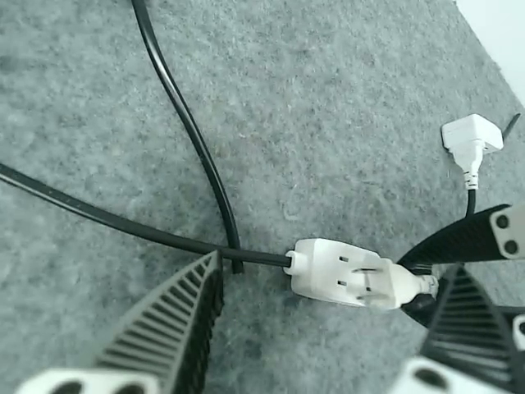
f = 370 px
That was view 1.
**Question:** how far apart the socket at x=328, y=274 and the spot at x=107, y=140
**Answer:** 11.7 cm.

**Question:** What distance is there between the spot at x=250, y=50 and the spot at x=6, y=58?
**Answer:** 11.5 cm.

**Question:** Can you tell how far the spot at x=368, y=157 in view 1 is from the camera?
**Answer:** 24.6 cm.

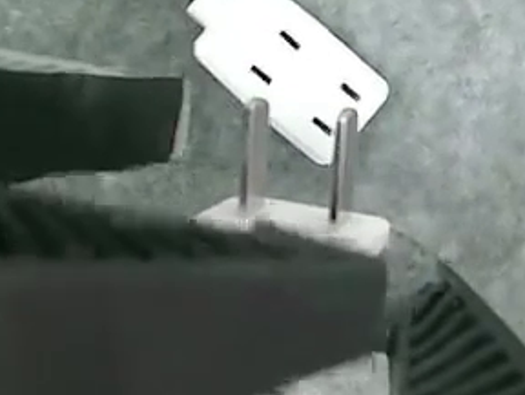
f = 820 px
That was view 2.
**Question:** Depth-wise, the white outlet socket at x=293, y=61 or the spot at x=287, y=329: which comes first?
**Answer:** The spot at x=287, y=329.

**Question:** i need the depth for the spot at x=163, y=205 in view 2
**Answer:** 24.0 cm.

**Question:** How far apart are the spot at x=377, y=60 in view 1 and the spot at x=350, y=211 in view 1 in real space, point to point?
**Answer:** 12.5 cm.

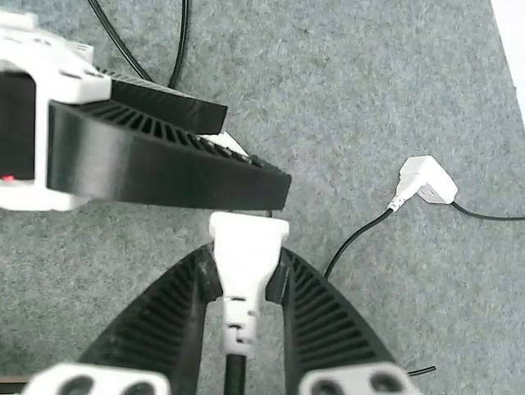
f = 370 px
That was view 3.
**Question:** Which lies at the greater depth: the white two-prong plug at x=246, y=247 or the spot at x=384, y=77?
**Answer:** The spot at x=384, y=77.

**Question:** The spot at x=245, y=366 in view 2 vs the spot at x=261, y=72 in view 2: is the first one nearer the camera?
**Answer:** Yes.

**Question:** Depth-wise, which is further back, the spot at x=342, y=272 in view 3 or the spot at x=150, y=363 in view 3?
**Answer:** The spot at x=342, y=272 in view 3.

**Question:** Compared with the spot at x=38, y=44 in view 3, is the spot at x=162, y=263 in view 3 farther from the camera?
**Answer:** Yes.

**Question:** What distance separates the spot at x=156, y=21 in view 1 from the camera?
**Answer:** 17.2 cm.

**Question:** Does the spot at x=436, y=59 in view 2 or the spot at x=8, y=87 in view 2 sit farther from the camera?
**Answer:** The spot at x=436, y=59 in view 2.

